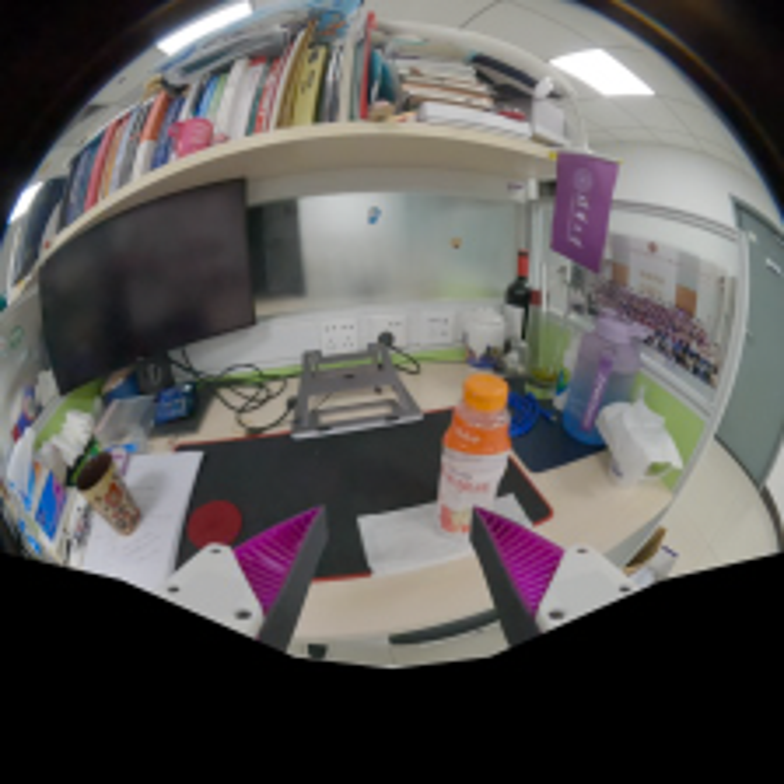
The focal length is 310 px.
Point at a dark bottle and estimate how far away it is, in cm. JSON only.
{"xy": [526, 316], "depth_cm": 67.2}
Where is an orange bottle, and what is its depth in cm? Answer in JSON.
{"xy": [474, 453], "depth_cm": 25.3}
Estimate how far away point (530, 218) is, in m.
0.611
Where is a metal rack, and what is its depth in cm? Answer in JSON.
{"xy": [355, 386], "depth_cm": 58.4}
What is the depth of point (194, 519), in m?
0.331
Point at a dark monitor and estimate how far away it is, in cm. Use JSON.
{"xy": [148, 281], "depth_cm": 41.9}
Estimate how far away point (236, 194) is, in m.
0.440
